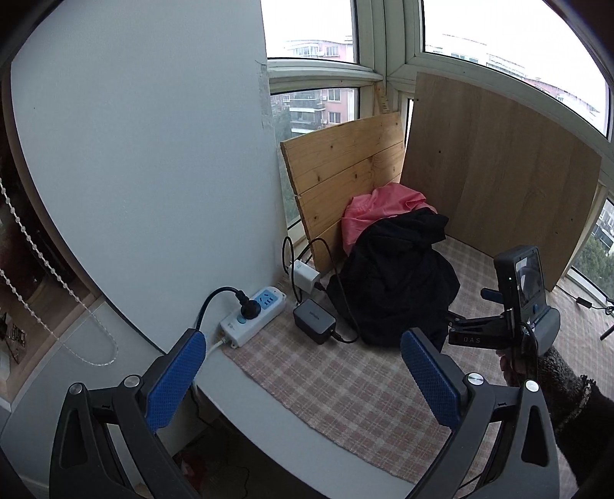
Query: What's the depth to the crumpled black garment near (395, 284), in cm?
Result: 37.1
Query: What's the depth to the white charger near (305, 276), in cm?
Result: 40.7
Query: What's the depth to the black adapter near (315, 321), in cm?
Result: 35.3
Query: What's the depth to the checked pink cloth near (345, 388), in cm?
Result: 30.1
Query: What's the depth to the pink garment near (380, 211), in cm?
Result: 42.5
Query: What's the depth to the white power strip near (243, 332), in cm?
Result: 35.5
